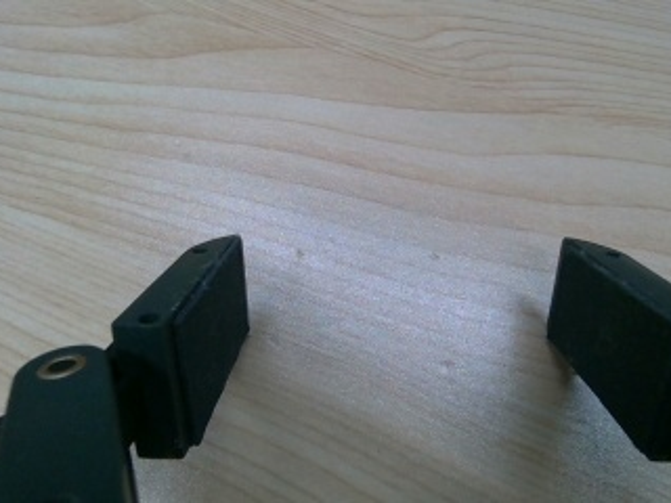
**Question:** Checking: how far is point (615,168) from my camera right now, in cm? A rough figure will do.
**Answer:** 14

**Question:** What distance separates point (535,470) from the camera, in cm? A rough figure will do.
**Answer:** 11

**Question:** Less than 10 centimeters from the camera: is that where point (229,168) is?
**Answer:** No.

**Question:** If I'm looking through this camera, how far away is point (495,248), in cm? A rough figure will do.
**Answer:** 14

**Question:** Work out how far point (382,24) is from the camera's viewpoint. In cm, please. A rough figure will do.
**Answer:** 18

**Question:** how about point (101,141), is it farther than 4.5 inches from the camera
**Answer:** Yes.

